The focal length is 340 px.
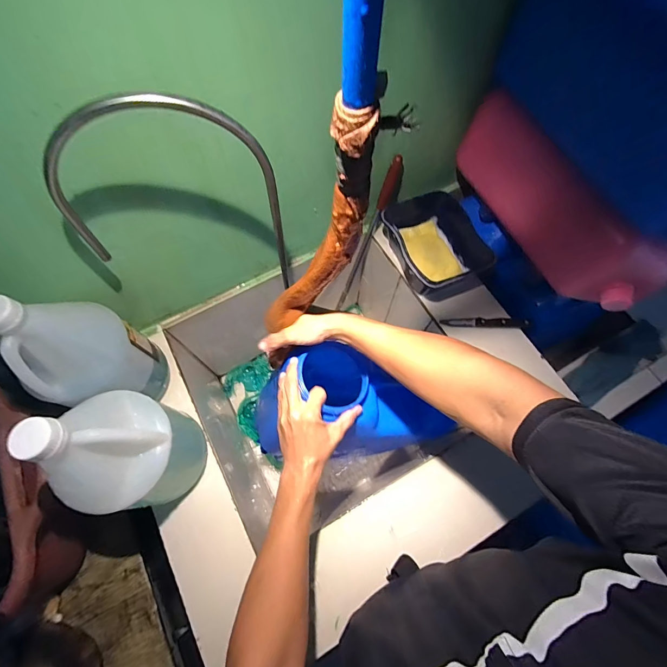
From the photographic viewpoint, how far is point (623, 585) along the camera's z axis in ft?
0.697

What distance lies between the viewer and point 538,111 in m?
0.544

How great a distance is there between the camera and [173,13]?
0.342 m

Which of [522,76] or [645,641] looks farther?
[522,76]

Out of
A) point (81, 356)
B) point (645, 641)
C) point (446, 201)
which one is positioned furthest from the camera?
point (446, 201)

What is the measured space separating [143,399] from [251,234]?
1.095ft

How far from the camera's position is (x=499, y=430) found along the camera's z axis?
13.05 inches

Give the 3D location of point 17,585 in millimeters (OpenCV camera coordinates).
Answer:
(-391, 312, 407)

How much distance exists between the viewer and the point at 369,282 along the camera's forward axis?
0.954m

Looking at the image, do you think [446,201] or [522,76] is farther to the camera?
[446,201]

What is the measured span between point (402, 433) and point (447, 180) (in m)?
0.559

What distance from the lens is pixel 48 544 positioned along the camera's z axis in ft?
1.824

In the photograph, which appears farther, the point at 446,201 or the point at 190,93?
the point at 446,201

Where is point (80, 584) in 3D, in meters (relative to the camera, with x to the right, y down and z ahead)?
(-0.439, 0.435, 0.571)

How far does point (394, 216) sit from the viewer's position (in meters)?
0.770

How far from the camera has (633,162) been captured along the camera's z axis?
1.508 ft

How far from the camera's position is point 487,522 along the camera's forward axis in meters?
0.553

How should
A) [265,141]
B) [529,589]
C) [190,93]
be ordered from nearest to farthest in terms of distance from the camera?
[529,589] → [190,93] → [265,141]

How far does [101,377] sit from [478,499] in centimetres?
61.1

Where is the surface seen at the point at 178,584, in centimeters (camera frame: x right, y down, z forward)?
(-24.1, 39.1, 51.6)

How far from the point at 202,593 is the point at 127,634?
15.8cm

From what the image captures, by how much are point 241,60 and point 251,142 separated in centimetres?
12.1

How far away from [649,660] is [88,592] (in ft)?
2.475
